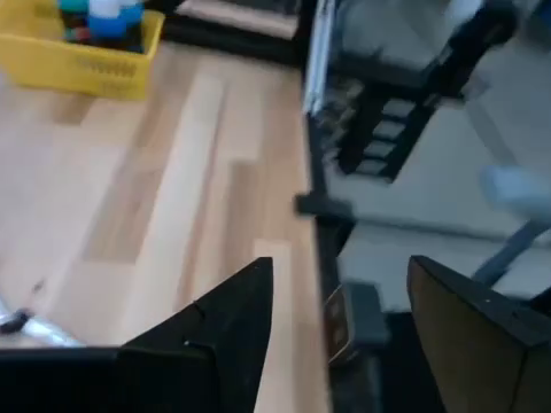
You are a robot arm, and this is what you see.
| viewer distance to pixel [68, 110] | 0.398 metres |
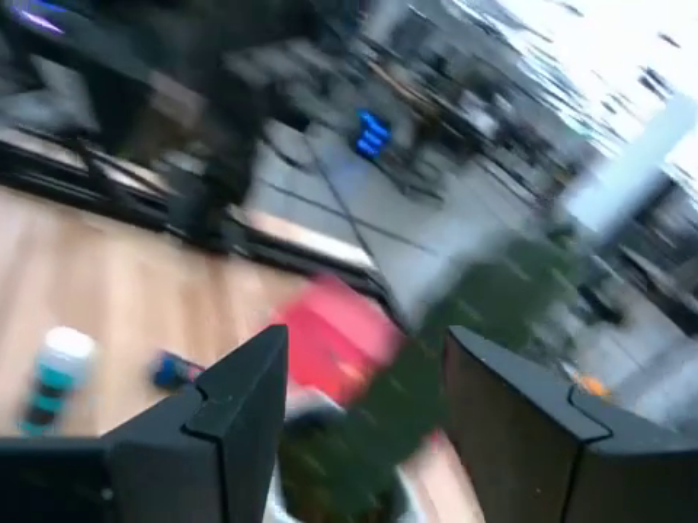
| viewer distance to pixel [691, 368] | 3.053 metres |
